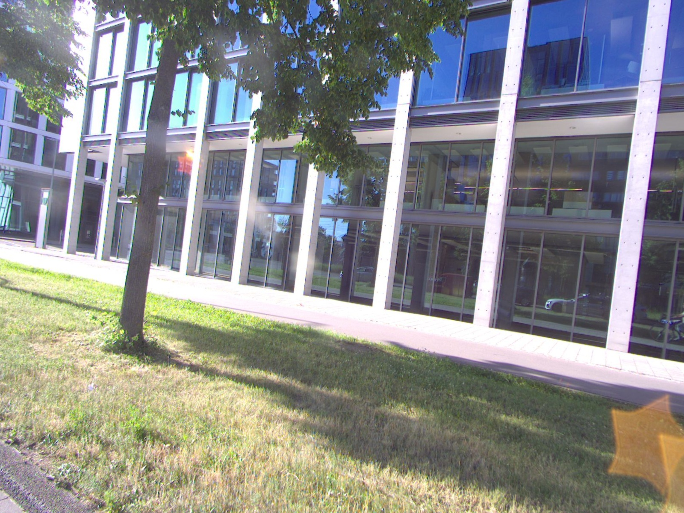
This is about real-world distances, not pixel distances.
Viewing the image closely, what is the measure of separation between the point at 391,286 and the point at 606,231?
23.8 feet

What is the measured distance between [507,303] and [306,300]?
7.86 metres

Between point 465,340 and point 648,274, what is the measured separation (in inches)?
272

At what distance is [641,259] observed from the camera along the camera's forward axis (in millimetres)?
11338

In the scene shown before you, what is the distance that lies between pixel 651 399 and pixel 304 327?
21.8ft

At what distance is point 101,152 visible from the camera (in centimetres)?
2851

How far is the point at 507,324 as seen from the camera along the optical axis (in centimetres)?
1636

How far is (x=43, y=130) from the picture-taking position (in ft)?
141

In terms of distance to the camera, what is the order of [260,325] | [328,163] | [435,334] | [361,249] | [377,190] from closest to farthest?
[328,163] < [260,325] < [435,334] < [361,249] < [377,190]

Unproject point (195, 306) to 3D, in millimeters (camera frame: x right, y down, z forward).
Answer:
(-3767, 1247, 10894)

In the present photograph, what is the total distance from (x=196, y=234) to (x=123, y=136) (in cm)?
891

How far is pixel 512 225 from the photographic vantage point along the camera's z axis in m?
14.9

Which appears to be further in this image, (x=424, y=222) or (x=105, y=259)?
(x=105, y=259)

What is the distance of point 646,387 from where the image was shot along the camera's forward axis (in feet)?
24.8

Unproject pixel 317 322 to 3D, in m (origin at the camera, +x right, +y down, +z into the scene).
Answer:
(-0.63, 1.65, 10.90)

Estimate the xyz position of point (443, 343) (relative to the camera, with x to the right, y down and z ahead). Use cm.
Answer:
(237, 196, 973)

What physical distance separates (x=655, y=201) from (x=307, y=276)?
774 inches

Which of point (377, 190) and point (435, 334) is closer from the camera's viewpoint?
point (435, 334)

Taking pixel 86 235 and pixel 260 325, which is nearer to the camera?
pixel 260 325

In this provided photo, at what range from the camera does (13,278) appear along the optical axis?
11.3m

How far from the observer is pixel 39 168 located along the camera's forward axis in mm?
43088

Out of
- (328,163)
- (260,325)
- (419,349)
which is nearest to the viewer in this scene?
(328,163)

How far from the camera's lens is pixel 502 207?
1337 centimetres
